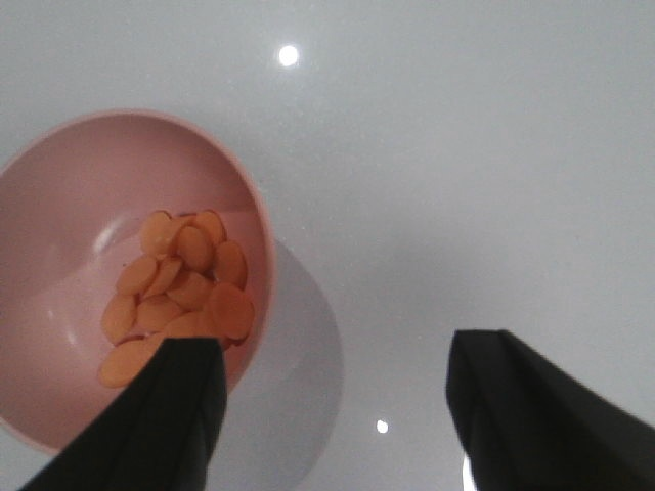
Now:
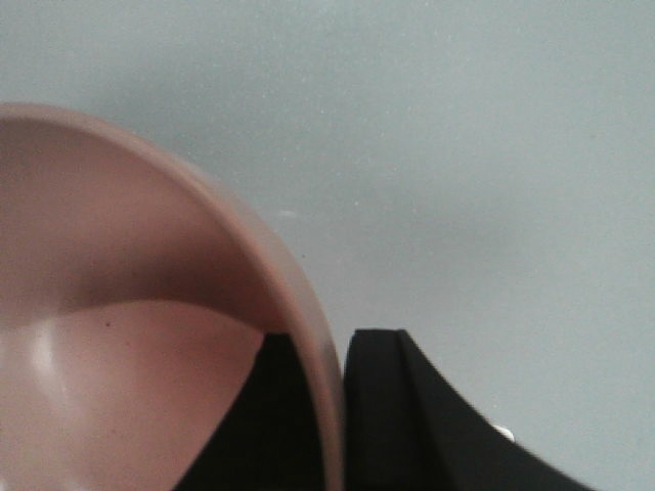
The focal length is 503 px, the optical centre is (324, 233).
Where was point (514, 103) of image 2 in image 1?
[392, 33]
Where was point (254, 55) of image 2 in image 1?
[193, 46]
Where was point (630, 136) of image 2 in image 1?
[483, 34]
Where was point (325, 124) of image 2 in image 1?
[255, 81]
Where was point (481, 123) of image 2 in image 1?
[371, 52]
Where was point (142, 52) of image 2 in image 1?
[109, 64]
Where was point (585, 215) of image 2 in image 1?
[465, 98]
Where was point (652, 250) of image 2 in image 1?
[521, 110]
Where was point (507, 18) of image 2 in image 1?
out of view
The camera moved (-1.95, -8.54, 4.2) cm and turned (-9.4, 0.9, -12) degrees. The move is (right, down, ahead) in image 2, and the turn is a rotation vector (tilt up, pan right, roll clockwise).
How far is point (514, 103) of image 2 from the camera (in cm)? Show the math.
Match in image 1: (392, 33)
Lens distortion: small
With the camera's turn undone = (392, 33) rotated by (9.4, -0.9, 12) degrees = (442, -49)
Disparity in y = -49 - 103 = -152 px
Pixels from centre = -49 - 233 = -282 px
Depth = (focal length * move down - pixels from centre * move ahead) / disparity = (503 * (-8.54) - (-282) * 4.2) / (-152) = (-4295.62 - (-1184.4)) / (-152) = -3111.22 / (-152) = 20.5 cm
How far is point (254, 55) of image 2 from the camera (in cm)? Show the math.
Match in image 1: (193, 46)
Lens distortion: small
With the camera's turn undone = (193, 46) rotated by (9.4, -0.9, 12) degrees = (228, -83)
Disparity in y = -83 - 55 = -138 px
Pixels from centre = -83 - 233 = -316 px
Depth = (focal length * move down - pixels from centre * move ahead) / disparity = (503 * (-8.54) - (-316) * 4.2) / (-138) = (-4295.62 - (-1327.2)) / (-138) = -2968.42 / (-138) = 21.5 cm
